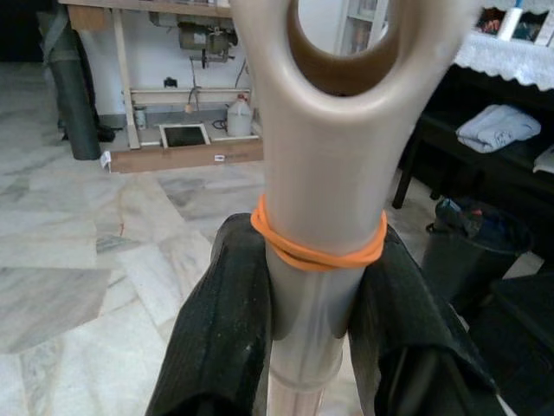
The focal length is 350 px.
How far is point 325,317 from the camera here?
76mm

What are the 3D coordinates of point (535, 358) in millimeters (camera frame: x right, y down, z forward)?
(605, 357, 834)

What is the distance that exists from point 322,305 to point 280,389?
0.048 m

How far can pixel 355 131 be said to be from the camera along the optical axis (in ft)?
0.199

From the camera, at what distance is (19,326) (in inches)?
37.61

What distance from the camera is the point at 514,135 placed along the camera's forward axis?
1.177 meters

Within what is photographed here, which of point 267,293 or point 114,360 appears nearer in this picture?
point 267,293

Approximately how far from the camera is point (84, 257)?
118.5 cm

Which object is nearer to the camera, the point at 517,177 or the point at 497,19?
the point at 517,177

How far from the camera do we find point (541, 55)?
1.090m

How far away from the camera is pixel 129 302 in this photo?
41.50 inches

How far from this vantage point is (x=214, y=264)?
0.074 meters

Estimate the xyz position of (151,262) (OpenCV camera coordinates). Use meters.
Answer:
(-0.439, 0.186, 1.202)

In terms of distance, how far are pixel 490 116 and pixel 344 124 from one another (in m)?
1.391

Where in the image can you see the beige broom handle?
[325, 156]

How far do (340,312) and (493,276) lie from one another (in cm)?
120.4

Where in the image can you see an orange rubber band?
[316,252]

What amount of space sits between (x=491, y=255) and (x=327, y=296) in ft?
3.667

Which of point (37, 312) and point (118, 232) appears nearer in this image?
point (37, 312)
